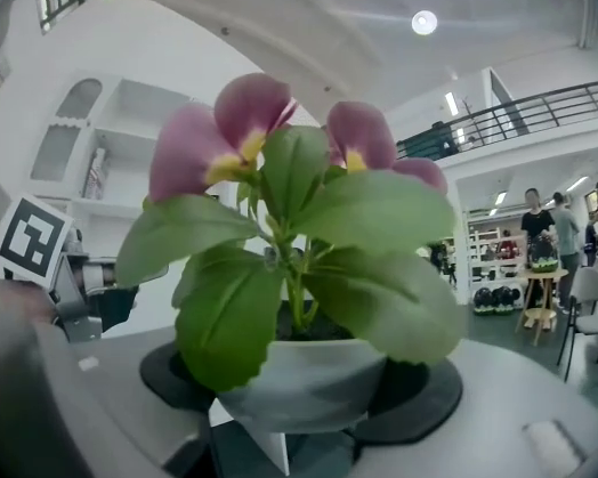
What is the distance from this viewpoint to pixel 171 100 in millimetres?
630

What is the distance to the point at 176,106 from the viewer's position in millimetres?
674

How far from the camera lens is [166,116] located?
71.8 cm

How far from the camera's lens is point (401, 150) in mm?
3425

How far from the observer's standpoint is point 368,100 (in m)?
3.565
